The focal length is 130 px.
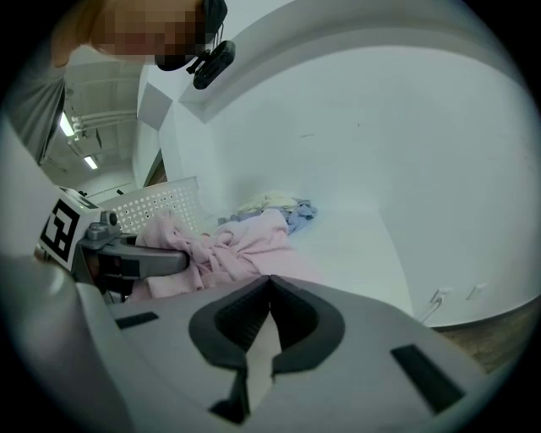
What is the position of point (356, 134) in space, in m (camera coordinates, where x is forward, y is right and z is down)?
(0.308, 0.260, -0.246)

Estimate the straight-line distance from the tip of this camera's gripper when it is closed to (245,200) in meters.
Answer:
0.582

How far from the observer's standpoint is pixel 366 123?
280 mm

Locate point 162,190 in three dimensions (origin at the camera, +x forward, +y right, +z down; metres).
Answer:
(0.285, -0.297, -0.065)

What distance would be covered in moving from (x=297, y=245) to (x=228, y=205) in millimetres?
583

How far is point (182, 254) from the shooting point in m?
0.125

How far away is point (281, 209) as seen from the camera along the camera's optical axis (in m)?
0.402

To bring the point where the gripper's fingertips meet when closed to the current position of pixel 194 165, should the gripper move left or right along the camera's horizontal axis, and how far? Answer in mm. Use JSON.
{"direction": "left", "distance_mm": 413}

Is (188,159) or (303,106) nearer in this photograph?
(303,106)

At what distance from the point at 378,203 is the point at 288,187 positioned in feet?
1.074

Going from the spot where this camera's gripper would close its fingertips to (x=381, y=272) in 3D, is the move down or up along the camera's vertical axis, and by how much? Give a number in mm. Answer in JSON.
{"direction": "down", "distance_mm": 45}

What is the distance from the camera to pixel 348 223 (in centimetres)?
32.9

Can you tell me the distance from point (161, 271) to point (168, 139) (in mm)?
877

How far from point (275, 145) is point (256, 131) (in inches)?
4.66

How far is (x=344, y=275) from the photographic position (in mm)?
186

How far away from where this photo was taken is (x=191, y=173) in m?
0.607

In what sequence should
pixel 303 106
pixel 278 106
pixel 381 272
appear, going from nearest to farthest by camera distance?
pixel 381 272, pixel 303 106, pixel 278 106

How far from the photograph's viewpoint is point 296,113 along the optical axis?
0.380m

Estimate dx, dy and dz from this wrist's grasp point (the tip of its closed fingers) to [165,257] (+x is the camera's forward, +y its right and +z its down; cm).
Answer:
(0.1, -10.4, -0.8)

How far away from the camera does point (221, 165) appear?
674mm

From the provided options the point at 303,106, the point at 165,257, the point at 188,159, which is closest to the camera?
the point at 165,257

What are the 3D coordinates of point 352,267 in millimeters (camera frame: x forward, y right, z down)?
(195, 146, 95)

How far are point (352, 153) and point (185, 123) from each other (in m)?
0.820

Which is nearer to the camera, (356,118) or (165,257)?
(165,257)

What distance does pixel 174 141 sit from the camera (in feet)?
1.794

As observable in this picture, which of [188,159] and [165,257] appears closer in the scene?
[165,257]

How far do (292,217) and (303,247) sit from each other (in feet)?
0.307
